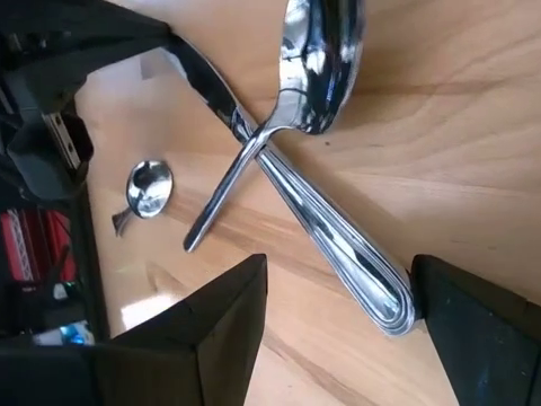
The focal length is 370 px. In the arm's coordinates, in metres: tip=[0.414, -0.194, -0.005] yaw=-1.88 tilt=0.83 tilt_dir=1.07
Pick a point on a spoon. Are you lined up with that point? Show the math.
Spoon: pixel (150, 182)
Where the gripper would land if lowered straight down: (353, 269)
Error right in the picture: about -0.163 m
Error up in the picture: about 0.011 m
Picture right, in the arm's axes = (cos(yaw), sin(yaw)) = (cos(-1.88), sin(-1.88)) = (-0.304, -0.953)
Picture up, in the arm's axes = (-sin(yaw), cos(yaw)) = (0.953, -0.304)
Move = error right * picture right + error up * picture up = -0.163 * (-0.304, -0.953) + 0.011 * (0.953, -0.304) = (0.060, 0.152) m
Target = tip + move = (0.414, -0.194) + (0.060, 0.152) = (0.474, -0.042) m
Length of the move = sqrt(0.060^2 + 0.152^2) = 0.163 m
Lined up (within 0.02 m)? 0.163 >= 0.02, so no
